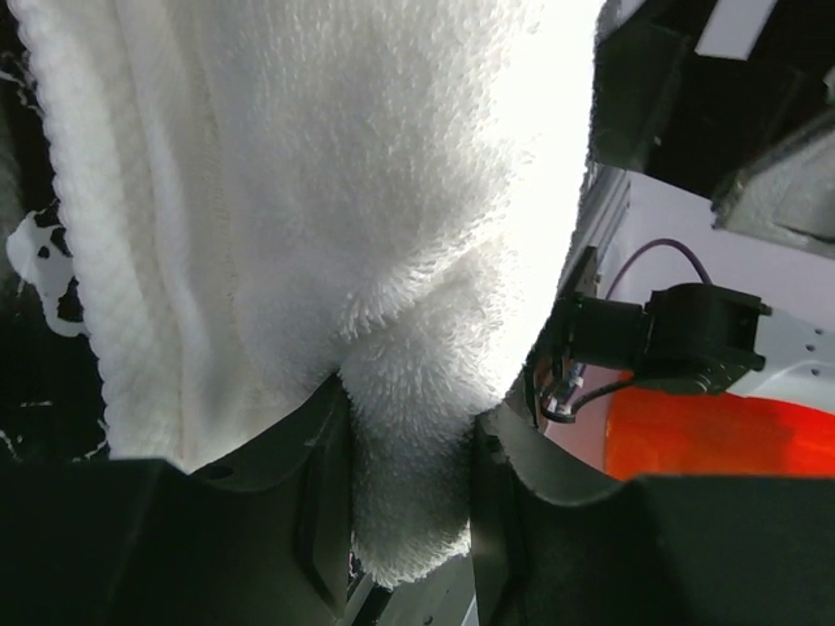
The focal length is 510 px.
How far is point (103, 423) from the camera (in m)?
0.124
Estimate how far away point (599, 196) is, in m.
0.538
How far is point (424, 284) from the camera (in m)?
0.101
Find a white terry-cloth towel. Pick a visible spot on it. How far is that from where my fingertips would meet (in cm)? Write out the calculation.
Where the fingertips would meet: at (412, 383), depth ≈ 14.9 cm
White terry-cloth towel: at (308, 189), depth ≈ 10.0 cm
Ahead = object depth - fingertip depth = 10.0 - 14.9 = -4.9 cm
Right of the fingertips ≈ -2.0 cm
Down from the fingertips ≈ -4.5 cm
Total distance = sqrt(ahead^2 + right^2 + down^2) = sqrt((-4.9)^2 + (-2.0)^2 + (-4.5)^2) = 6.9 cm
